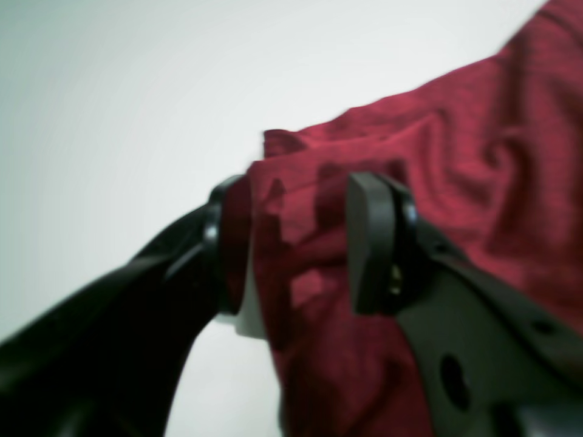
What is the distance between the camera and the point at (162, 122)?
21.8 centimetres

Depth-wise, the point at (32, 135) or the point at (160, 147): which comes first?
the point at (160, 147)

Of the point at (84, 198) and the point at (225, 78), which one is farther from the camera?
the point at (84, 198)

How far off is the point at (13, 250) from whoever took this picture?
25.6 centimetres

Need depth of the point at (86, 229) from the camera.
22.8 centimetres

